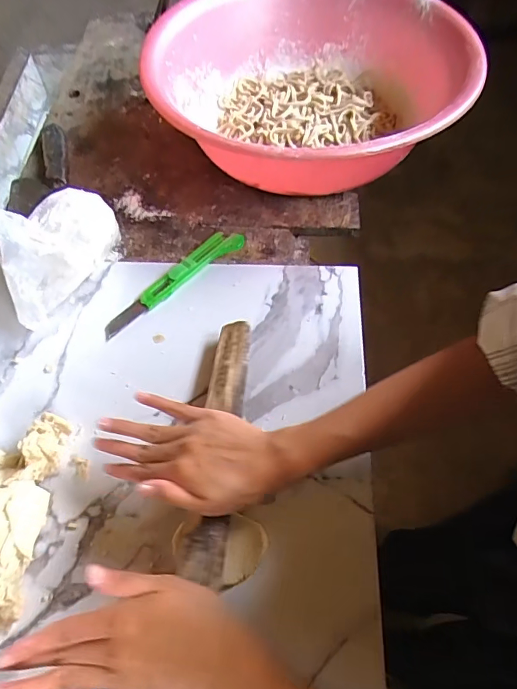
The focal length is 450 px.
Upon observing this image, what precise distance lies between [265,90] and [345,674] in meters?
0.726

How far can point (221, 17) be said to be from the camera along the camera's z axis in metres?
0.698

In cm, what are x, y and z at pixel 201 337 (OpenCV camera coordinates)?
(-6.3, -0.7, 49.7)

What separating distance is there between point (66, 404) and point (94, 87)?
575 mm

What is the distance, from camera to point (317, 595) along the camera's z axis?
0.365 meters

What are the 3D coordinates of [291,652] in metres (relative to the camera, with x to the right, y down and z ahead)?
(0.025, 0.237, 0.342)

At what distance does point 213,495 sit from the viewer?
34.0 cm

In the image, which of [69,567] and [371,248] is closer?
[69,567]

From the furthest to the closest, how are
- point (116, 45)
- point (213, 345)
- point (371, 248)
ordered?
point (371, 248), point (116, 45), point (213, 345)

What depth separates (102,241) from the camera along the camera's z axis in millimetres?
521

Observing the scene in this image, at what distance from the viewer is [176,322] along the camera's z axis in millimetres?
494

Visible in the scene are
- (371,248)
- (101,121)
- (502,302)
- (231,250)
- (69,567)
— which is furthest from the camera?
(371,248)

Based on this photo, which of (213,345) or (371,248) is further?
(371,248)

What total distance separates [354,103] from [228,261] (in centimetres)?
31.7

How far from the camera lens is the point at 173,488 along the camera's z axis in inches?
13.62

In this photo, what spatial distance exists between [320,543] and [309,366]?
169 mm

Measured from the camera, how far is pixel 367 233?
1.516 m

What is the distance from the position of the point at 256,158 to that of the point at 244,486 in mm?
327

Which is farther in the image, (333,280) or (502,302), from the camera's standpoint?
(333,280)

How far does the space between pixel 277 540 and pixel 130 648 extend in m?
0.139

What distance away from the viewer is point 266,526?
386 millimetres

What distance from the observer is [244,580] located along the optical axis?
1.200ft

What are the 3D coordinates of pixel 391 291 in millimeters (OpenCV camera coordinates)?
(460, -183, 1566)
